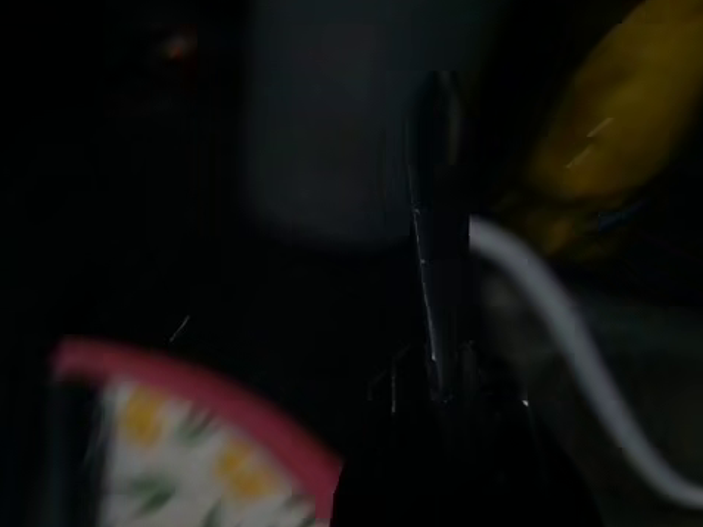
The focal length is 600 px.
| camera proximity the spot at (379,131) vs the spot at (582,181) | the spot at (379,131) |
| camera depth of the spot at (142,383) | 18.6 cm |
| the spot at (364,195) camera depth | 27.1 cm |
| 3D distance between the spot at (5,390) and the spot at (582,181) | 29.7 cm |
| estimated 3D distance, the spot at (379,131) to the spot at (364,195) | 3.1 cm |
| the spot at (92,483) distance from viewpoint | 16.3 cm |
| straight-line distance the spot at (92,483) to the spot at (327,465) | 6.4 cm |
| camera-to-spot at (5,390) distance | 17.8 cm |
